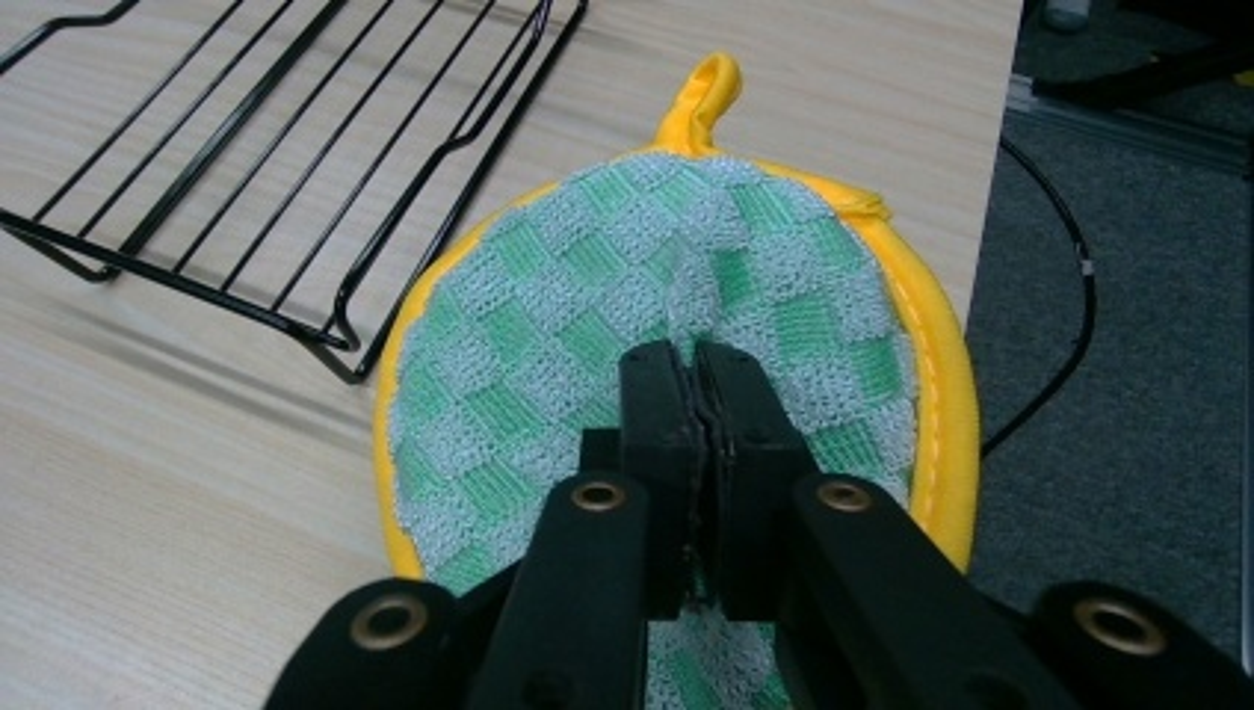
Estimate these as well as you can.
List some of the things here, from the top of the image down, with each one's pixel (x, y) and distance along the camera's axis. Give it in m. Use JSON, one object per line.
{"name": "black wire rack", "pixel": [294, 170], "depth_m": 0.252}
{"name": "green yellow pot holder", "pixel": [495, 365], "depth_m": 0.146}

